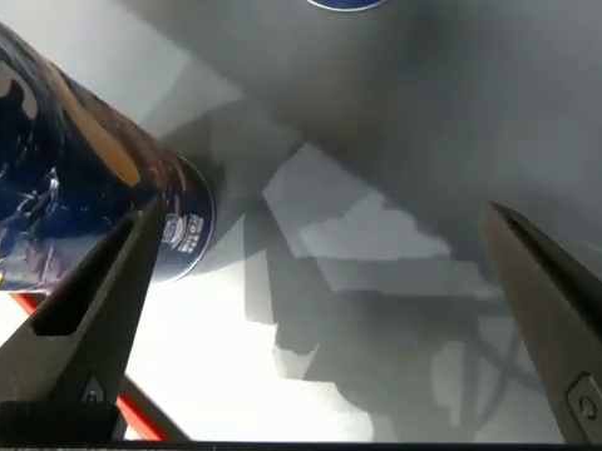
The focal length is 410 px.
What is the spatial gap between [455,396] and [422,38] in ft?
0.59

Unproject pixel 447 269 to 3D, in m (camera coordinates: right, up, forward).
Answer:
(0.069, -0.021, 0.194)

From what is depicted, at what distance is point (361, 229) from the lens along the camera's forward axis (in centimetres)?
20.1

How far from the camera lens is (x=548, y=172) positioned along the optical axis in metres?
0.20

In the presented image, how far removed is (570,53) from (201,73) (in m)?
0.19

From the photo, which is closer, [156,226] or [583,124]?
[156,226]

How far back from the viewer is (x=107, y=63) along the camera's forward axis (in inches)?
9.17

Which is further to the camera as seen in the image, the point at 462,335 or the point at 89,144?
the point at 462,335

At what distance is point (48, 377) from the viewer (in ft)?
0.22

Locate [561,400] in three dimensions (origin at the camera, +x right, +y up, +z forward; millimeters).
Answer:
(55, -37, 86)

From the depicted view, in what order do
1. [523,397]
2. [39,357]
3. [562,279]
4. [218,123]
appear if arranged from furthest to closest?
[218,123]
[523,397]
[562,279]
[39,357]

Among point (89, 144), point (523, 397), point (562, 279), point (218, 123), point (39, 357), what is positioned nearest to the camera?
point (39, 357)

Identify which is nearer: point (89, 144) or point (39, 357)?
point (39, 357)

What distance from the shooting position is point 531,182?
19.7 centimetres

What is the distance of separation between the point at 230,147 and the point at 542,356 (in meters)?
0.17

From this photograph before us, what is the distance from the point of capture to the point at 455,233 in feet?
0.65

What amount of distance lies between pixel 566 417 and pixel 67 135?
0.13 metres

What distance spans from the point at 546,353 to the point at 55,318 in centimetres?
10.4

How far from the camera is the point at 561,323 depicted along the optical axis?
85 millimetres

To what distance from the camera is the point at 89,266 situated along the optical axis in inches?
3.55

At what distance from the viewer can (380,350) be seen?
7.43 inches

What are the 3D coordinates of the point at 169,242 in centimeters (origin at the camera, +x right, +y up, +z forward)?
(-5.4, -0.7, 16.7)
